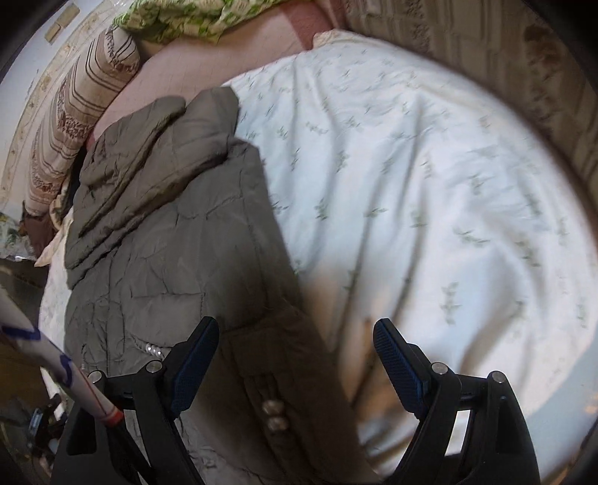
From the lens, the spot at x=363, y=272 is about 147 mm away.
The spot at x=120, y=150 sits 253 mm from the camera.
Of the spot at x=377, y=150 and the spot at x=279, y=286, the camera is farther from the spot at x=377, y=150.
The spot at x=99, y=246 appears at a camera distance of 276 mm.
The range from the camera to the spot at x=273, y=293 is 127 mm.
